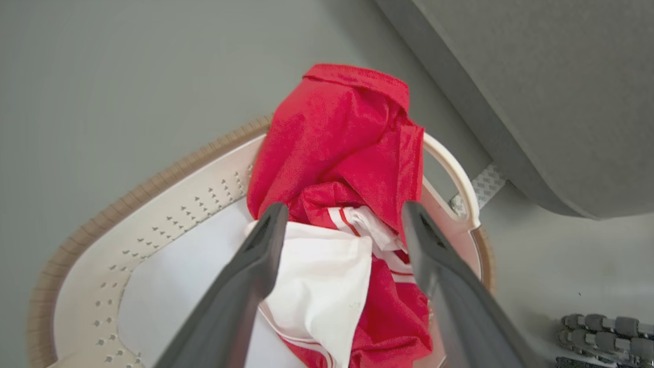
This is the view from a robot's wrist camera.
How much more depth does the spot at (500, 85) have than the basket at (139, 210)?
114 mm
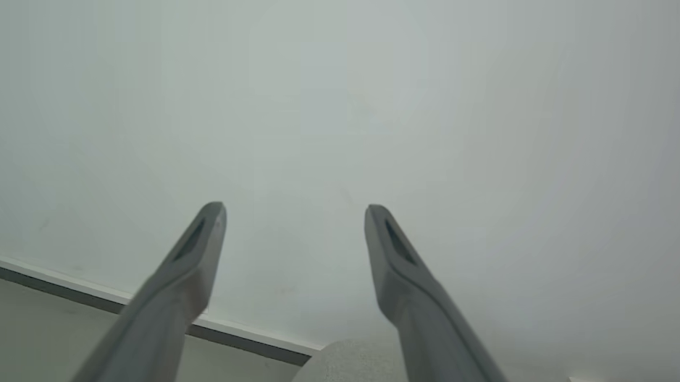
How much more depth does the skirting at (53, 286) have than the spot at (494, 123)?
185 mm
